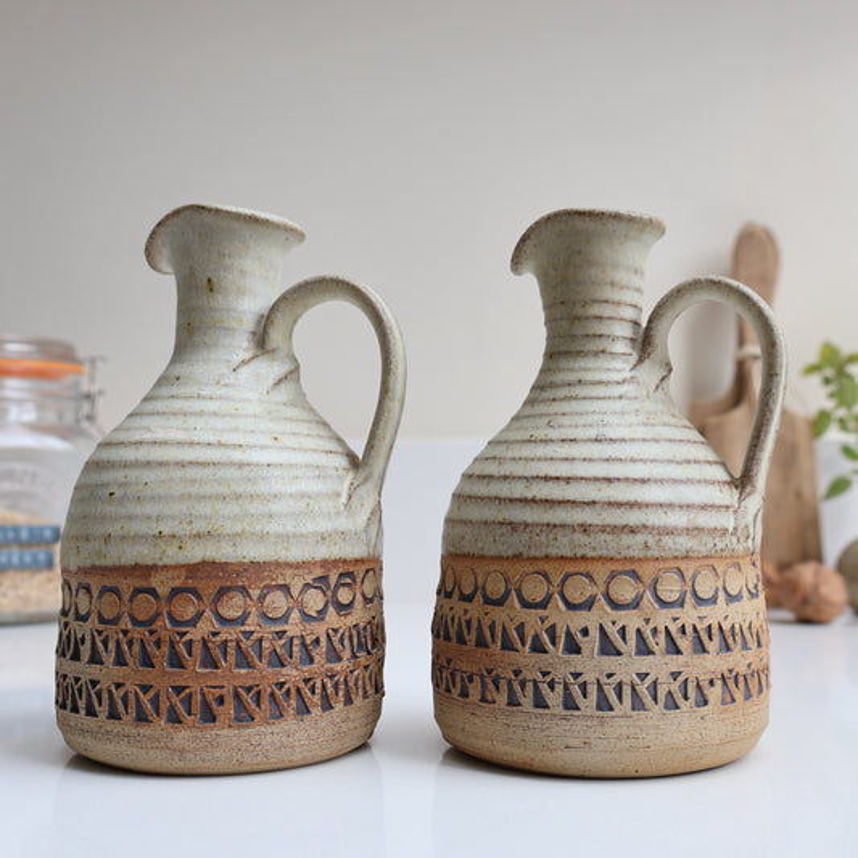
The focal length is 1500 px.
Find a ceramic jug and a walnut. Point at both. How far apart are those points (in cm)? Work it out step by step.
Ceramic jug: pixel (231, 530), depth: about 52.2 cm
Walnut: pixel (813, 593), depth: about 96.3 cm
Difference across the image: about 32.3 cm
Depth difference = 96.3 - 52.2 = 44.1 cm
Straight-line distance = sqrt(difference across the image^2 + depth difference^2) = sqrt(32.3^2 + 44.1^2) = 54.7 cm
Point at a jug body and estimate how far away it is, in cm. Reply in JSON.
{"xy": [607, 540], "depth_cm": 51.5}
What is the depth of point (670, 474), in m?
0.525
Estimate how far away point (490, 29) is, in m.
1.076
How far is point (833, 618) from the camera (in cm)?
98.0
